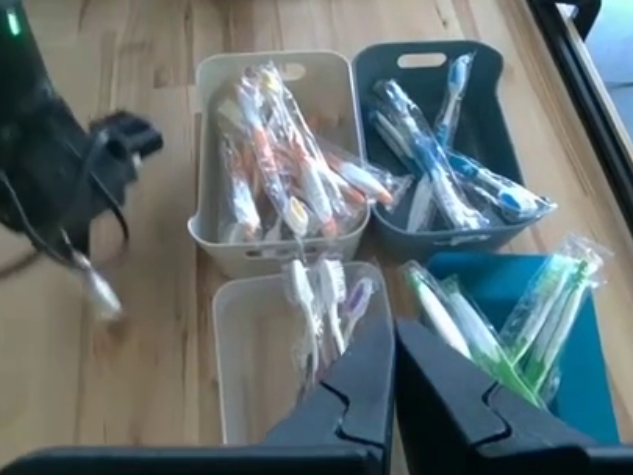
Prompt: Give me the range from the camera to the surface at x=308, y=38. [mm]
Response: approx. 590 millimetres

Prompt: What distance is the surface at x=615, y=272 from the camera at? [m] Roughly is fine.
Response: approx. 0.44 metres

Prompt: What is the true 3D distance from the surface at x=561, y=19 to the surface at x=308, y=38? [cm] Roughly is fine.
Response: approx. 30 centimetres

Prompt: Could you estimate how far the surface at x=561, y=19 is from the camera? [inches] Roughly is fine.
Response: approx. 23 inches

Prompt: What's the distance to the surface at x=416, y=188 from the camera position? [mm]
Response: approx. 442 millimetres

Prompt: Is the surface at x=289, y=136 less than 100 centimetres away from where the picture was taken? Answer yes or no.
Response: yes

